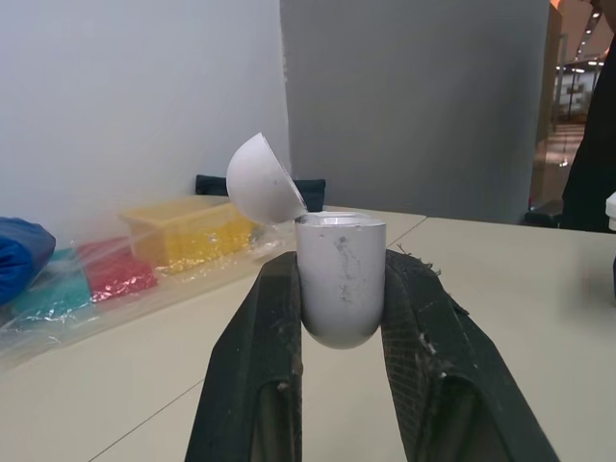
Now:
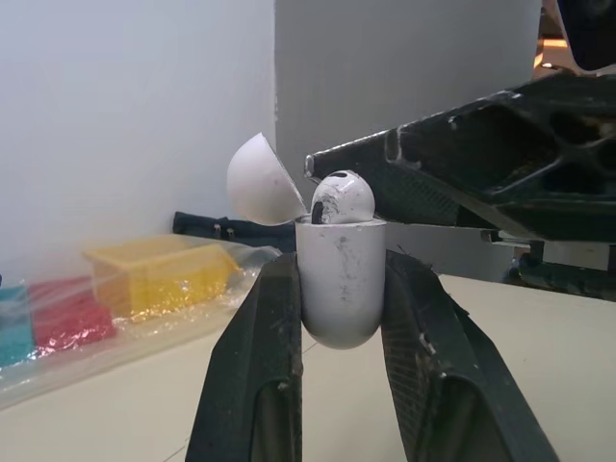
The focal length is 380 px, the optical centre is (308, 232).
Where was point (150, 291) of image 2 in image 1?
[184, 243]
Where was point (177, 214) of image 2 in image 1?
[198, 177]
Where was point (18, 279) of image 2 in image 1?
[68, 240]
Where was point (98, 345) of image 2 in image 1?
[145, 289]
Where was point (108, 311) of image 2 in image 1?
[150, 261]
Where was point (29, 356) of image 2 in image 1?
[91, 299]
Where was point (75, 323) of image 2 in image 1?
[124, 272]
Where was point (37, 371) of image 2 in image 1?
[99, 310]
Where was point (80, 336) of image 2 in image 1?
[129, 282]
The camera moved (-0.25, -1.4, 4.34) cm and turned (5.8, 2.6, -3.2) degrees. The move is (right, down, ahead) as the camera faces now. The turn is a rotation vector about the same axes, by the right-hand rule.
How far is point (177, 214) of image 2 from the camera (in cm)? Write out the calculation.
Same point in image 1: (198, 177)
Lens distortion: small
Without the rotation = (198, 177) rotated by (-5.8, -2.6, 3.2) degrees = (182, 209)
Disparity in x = 182 - 177 = 5 px, too small to triangulate
Depth by eye ≈ 71.6 cm
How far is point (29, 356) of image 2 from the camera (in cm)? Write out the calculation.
Same point in image 1: (91, 299)
Lens distortion: small
Without the rotation = (91, 299) rotated by (-5.8, -2.6, 3.2) degrees = (58, 329)
Disparity in x = 58 - 29 = 29 px
Pixels from centre = 58 - 308 = -250 px
Depth = (focal length · move right - pixels from centre · move ahead) / disparity = (380 · (-0.25) - (-250) · 4.34) / 29 = (-95 - (-1085)) / 29 = 990 / 29 = 34.1 cm
